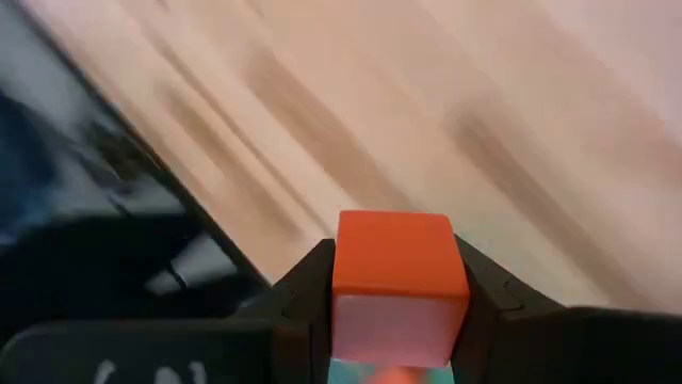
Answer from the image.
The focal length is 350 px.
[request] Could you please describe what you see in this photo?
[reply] A dark gripper at the bottom of the view holds a block with an orange-red top and a paler, pinkish side. Behind it is a blurry, light wood-toned surface with darker streaks. The left side shows a dark, out-of-focus area beyond the edge of that surface.
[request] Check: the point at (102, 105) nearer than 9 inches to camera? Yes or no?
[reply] no
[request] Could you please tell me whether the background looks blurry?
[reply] Yes, the background looks blurry.
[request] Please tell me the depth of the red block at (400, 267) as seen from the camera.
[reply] approximately 3.1 inches
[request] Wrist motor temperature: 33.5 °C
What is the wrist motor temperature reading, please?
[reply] It is 33.5 °C.
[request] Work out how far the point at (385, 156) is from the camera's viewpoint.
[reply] approximately 10.2 inches
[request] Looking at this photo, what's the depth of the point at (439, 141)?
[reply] approximately 9.4 inches
